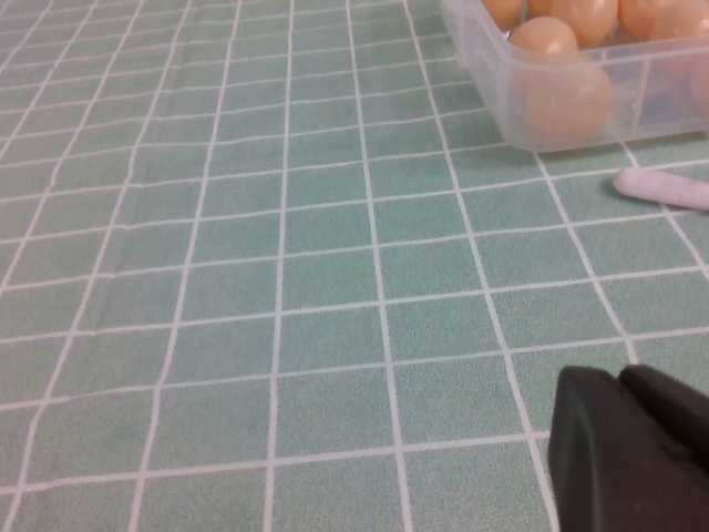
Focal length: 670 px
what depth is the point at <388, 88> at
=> 458 mm.
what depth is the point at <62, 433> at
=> 271 mm.
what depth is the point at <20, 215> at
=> 394 mm.
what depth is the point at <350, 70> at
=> 485 mm.
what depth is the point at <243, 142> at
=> 426 mm.
